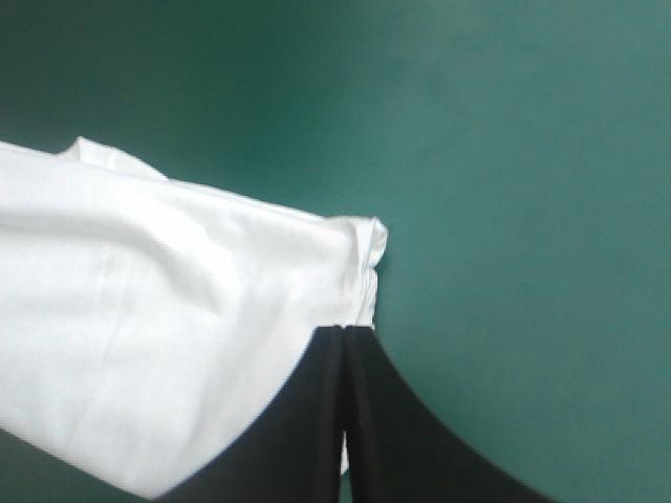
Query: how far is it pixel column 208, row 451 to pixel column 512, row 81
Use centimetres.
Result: around 29.9 centimetres
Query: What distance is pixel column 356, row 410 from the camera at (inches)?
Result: around 3.4 inches
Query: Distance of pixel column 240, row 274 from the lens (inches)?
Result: around 12.7 inches
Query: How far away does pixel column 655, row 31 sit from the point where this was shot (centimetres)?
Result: around 35.3 centimetres
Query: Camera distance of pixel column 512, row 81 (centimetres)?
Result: around 35.2 centimetres
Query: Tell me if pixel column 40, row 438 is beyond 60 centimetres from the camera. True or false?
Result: false
